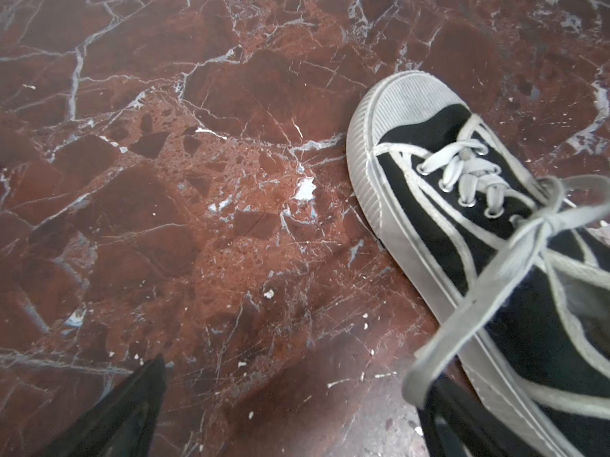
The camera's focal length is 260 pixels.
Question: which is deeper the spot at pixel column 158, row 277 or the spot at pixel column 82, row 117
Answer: spot at pixel column 82, row 117

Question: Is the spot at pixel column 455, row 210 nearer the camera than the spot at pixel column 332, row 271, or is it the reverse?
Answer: spot at pixel column 455, row 210

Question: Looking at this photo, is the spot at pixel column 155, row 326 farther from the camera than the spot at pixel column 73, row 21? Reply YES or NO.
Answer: NO

